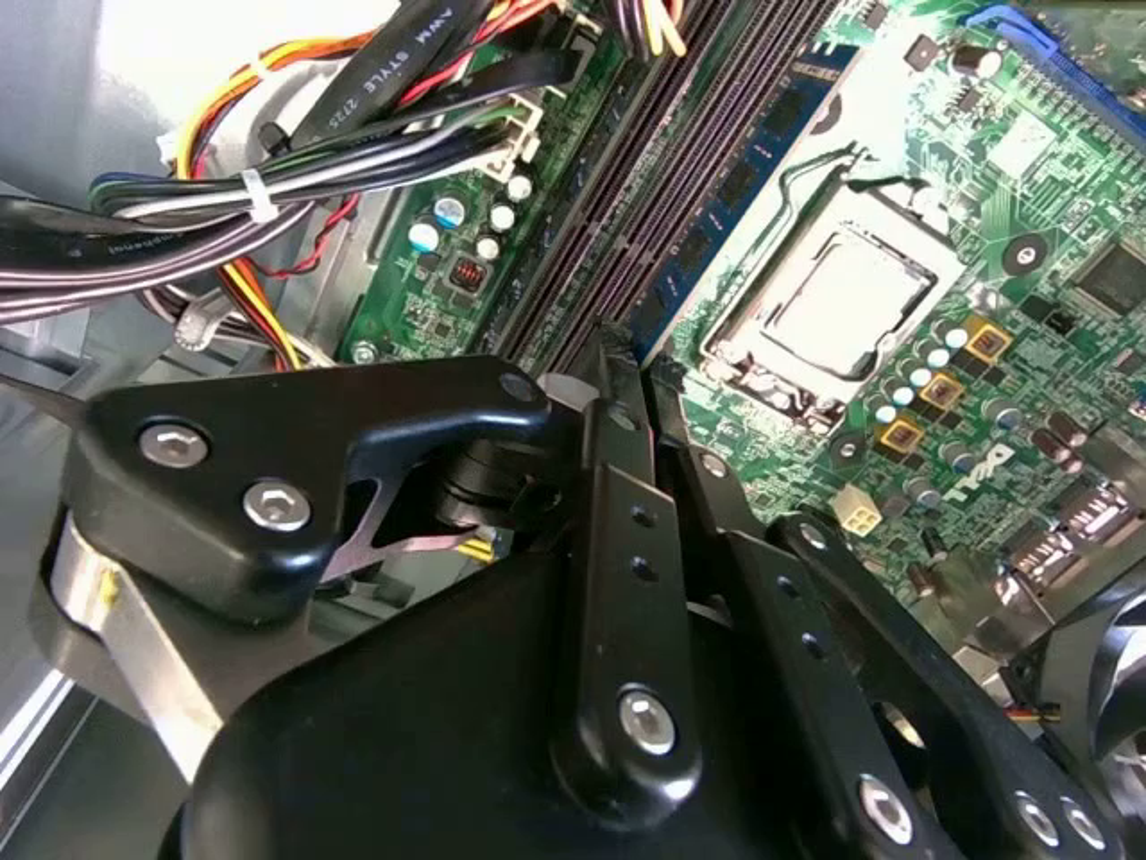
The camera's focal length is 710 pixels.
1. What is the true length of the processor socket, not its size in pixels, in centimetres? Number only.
6.5
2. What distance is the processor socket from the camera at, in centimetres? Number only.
19.2
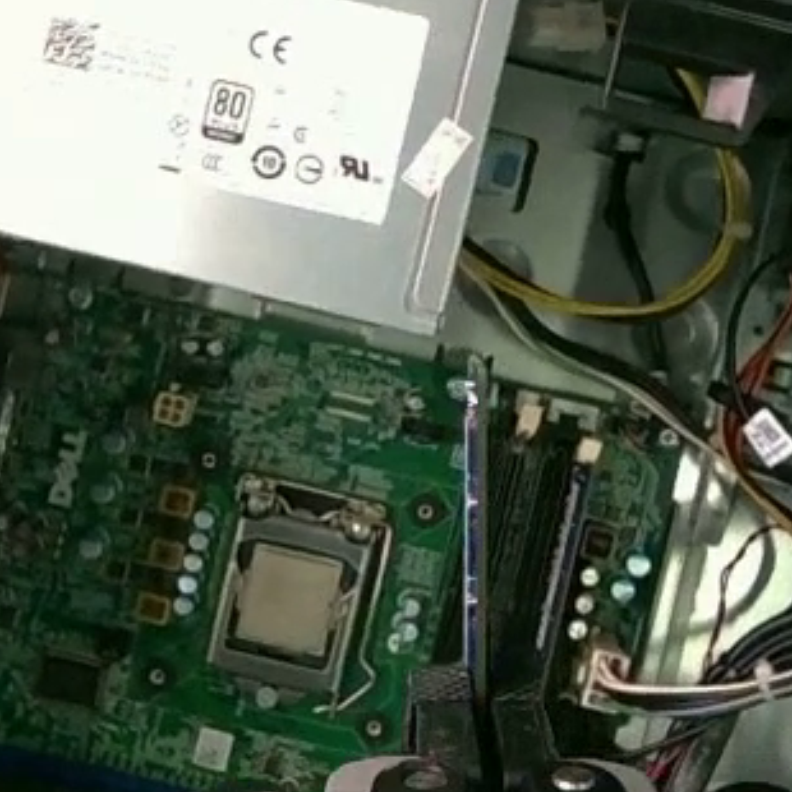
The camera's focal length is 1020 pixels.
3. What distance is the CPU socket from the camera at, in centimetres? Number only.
33.4
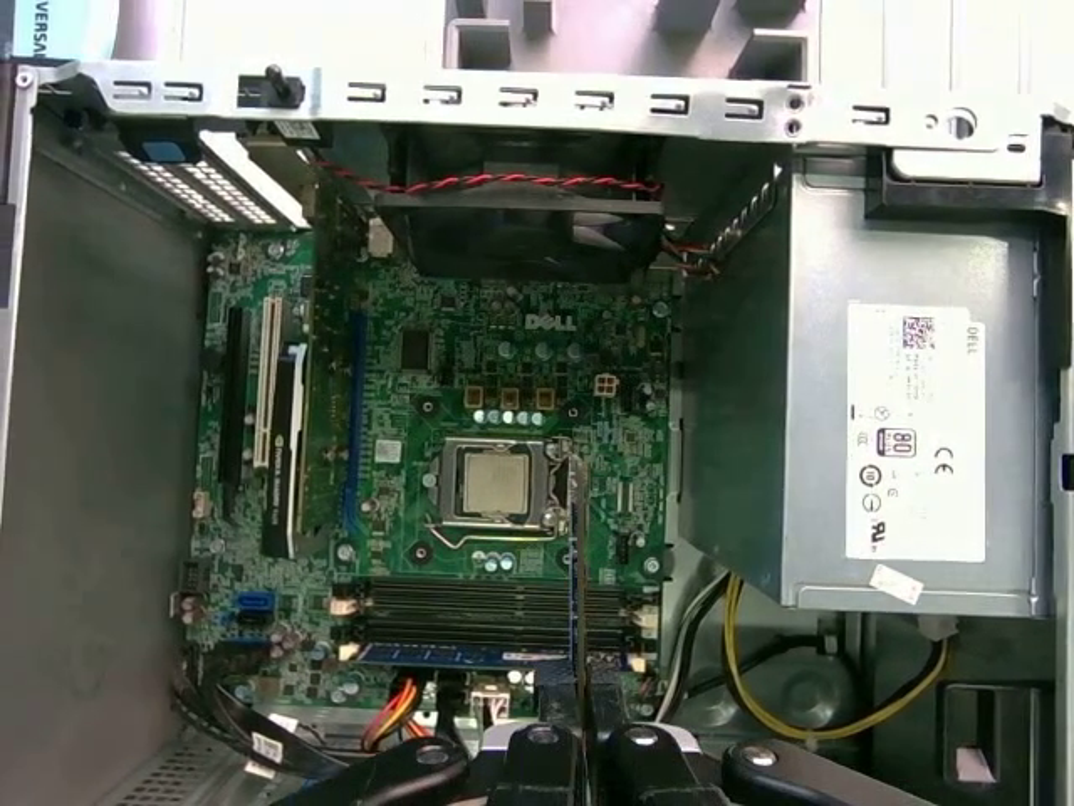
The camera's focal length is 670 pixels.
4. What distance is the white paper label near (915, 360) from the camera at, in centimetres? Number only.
20.4
